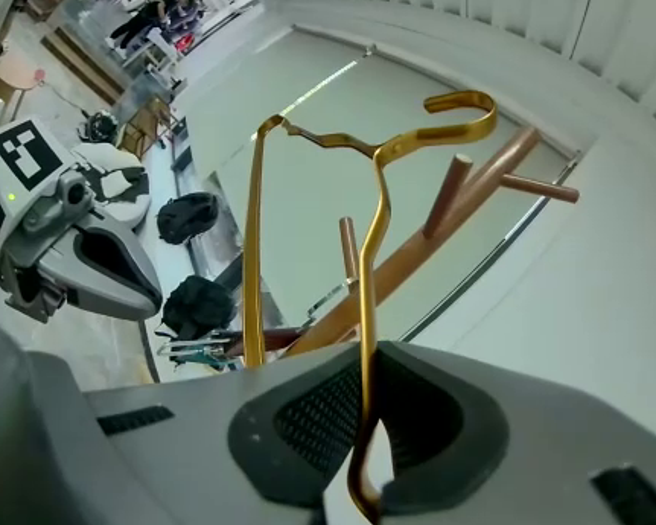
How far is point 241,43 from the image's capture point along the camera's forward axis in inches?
86.25

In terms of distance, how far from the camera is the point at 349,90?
54.00 inches

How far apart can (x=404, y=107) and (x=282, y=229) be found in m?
1.037

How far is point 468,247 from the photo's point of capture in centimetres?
87.6

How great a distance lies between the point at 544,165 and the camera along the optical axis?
0.758 m

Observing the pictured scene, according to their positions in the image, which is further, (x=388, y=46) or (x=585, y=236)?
(x=388, y=46)

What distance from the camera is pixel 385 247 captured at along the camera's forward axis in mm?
1024

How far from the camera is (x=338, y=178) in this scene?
1200 millimetres

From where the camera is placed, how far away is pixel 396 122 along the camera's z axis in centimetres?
114.9

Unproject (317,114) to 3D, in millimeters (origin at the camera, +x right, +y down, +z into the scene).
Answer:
(-107, -1019, 1421)

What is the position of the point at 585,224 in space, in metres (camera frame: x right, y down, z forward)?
(0.908, -0.105, 0.504)

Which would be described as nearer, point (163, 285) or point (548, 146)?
point (548, 146)

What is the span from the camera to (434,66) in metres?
1.065

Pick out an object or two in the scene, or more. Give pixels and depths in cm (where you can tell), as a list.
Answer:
- clothes hanger [367, 277]
- coat stand [445, 229]: 21.7 cm

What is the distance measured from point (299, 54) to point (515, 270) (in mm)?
2642

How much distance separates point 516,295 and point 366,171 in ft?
3.011

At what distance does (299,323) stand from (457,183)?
1.026 m

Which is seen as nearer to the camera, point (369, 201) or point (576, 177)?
point (576, 177)
